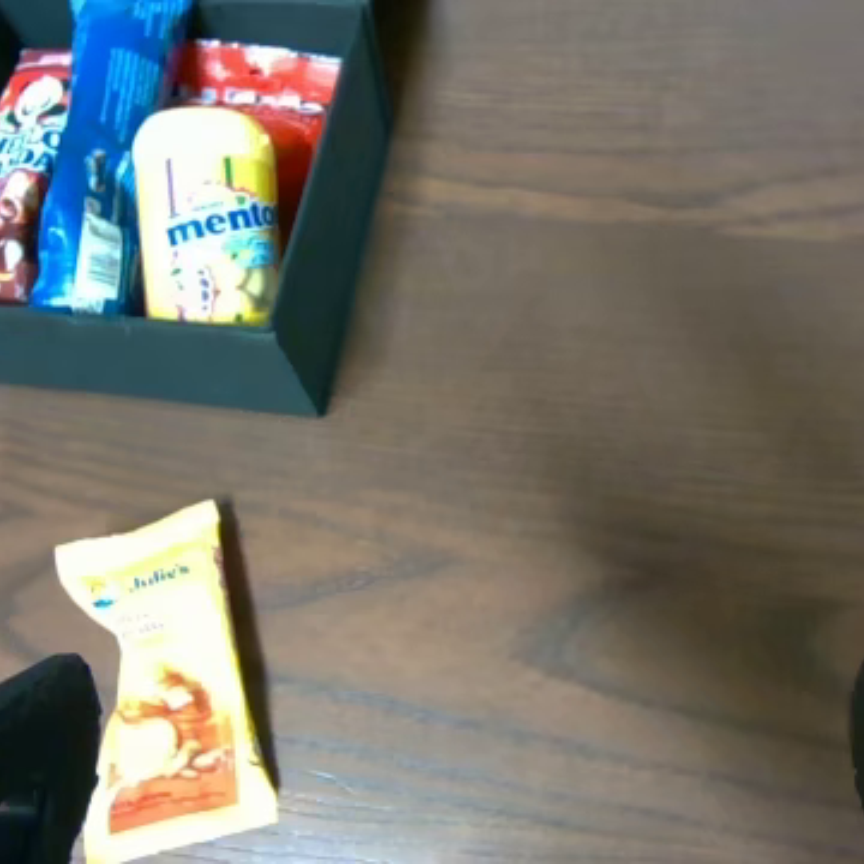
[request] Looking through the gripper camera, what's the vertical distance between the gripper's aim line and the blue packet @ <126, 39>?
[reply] Estimate: 86 millimeters up.
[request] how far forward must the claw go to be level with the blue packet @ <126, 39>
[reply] 308 millimeters.
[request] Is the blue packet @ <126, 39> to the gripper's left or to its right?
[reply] It's left for the blue packet @ <126, 39>.
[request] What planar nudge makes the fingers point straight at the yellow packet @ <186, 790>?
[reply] Needs 101 millimeters to the left and 164 millimeters down to point at the yellow packet @ <186, 790>.
